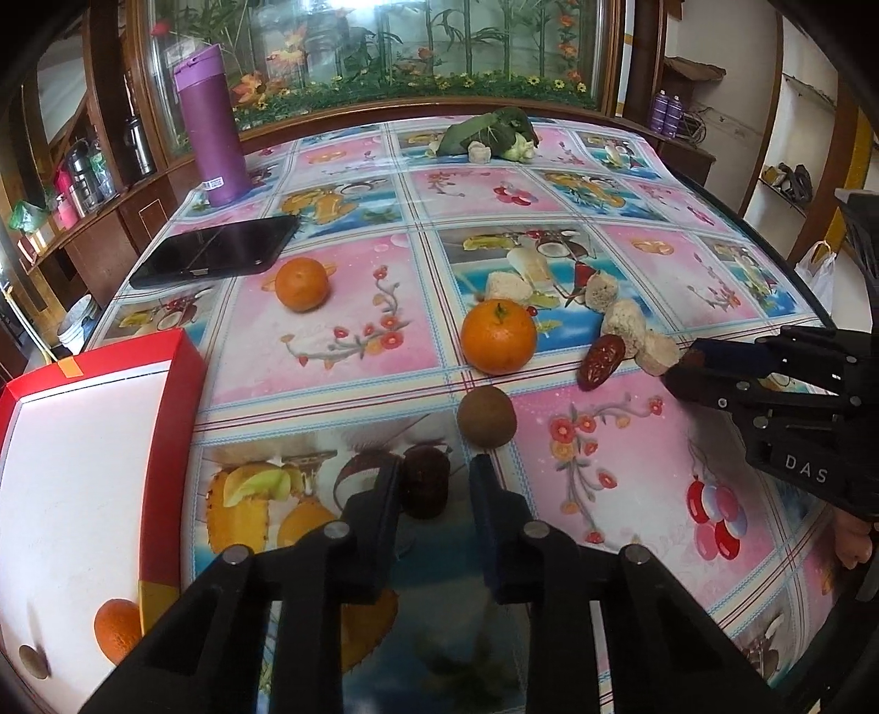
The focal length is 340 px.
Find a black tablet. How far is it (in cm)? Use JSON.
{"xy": [248, 246], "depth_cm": 22.4}
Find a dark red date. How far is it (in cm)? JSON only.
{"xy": [605, 353], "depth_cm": 14.6}
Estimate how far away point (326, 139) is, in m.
0.40
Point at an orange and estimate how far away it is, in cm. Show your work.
Position in the image: (499, 333)
Edge pixels: (460, 336), (537, 336)
Span in pixels = 537 - 460 = 77 px
True span ≈ 3.4 cm
Distance from the camera = focal length * true span / span in pixels = 340 * 3.4 / 77 = 15.0 cm
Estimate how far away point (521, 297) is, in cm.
17.1
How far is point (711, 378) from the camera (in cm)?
11.9
